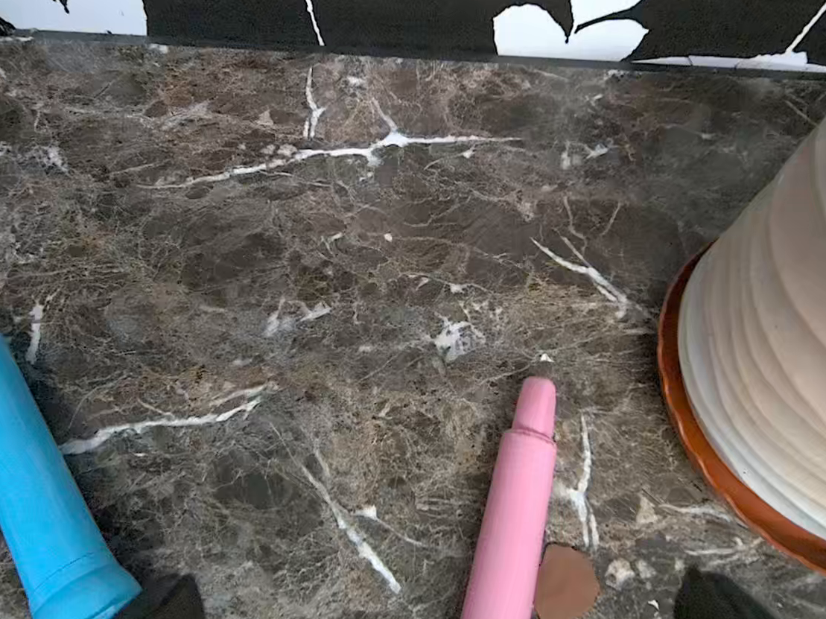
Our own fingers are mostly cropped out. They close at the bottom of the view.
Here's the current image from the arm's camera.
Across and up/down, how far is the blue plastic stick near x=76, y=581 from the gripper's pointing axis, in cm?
left: 16.7, down: 12.0
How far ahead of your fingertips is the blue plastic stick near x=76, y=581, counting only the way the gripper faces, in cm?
9.1
